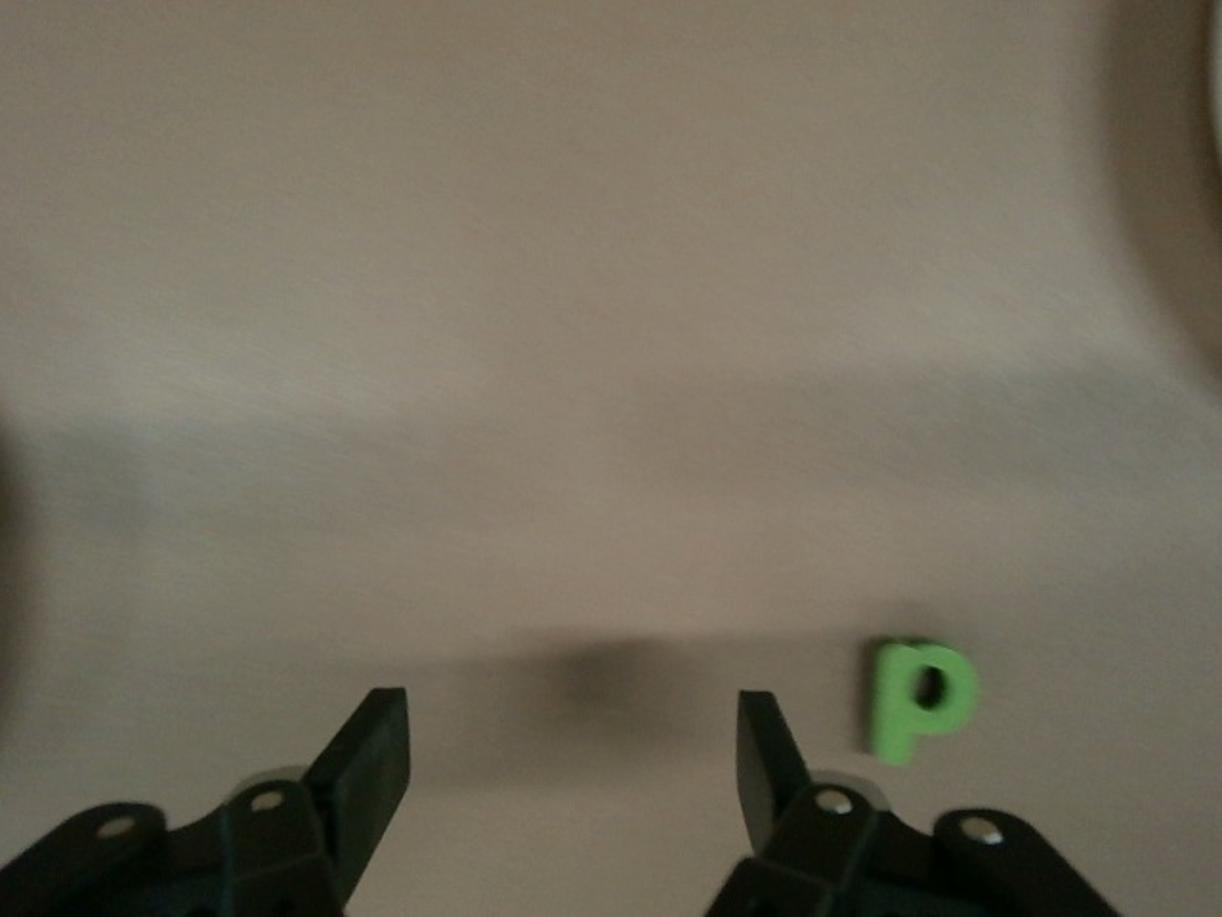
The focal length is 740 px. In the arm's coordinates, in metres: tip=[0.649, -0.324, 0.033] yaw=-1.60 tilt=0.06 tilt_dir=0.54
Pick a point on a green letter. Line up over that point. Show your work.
Green letter: at (905, 715)
Spot straight below the gripper: (583, 691)
Gap right in the image ≈ 0.085 m
Gap up in the image ≈ -0.006 m
Image right, in the arm's axes = (cos(yaw), sin(yaw)) = (cos(-1.60), sin(-1.60)) = (-0.029, -1.000)
Image up, in the arm's axes = (-sin(yaw), cos(yaw)) = (1.000, -0.029)
Move = gap right × image right + gap up × image up = 0.085 × (-0.029, -1.000) + (-0.006) × (1.000, -0.029) = (-0.008, -0.085) m
Target = tip + move = (0.649, -0.324) + (-0.008, -0.085) = (0.641, -0.409) m
Length of the move = √((-0.008)² + (-0.085)²) = 0.085 m
Lined up to begin with (within 0.02 m)? 0.085 ≥ 0.02, so no
